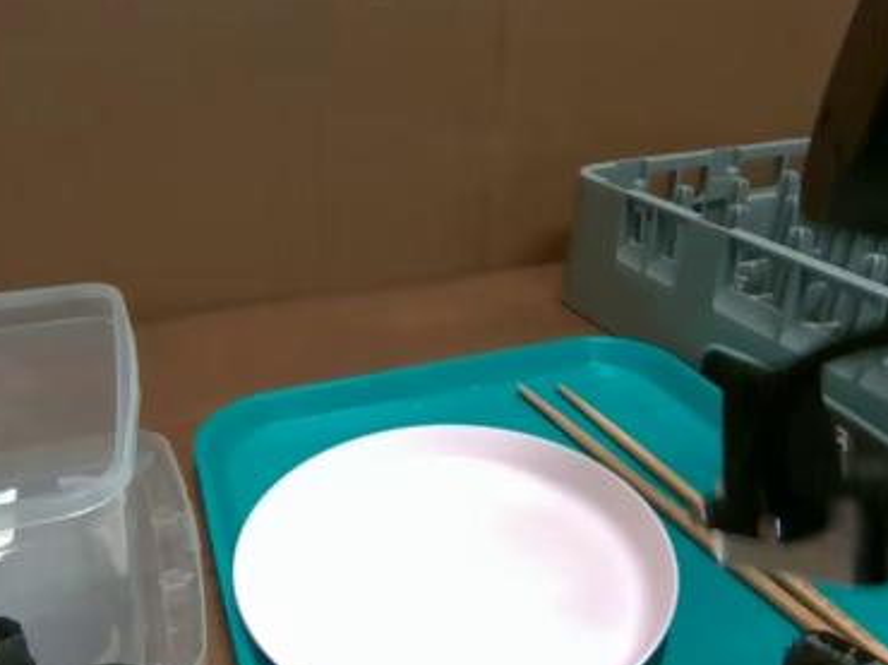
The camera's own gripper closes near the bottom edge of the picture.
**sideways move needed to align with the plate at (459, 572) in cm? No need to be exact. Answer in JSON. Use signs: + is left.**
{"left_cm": -2}

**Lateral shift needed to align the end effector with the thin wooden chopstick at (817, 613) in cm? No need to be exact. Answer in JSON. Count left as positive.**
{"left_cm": -17}

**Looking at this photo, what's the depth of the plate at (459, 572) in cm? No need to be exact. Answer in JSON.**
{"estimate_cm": 35}

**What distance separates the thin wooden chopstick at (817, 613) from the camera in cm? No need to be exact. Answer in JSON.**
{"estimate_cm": 32}

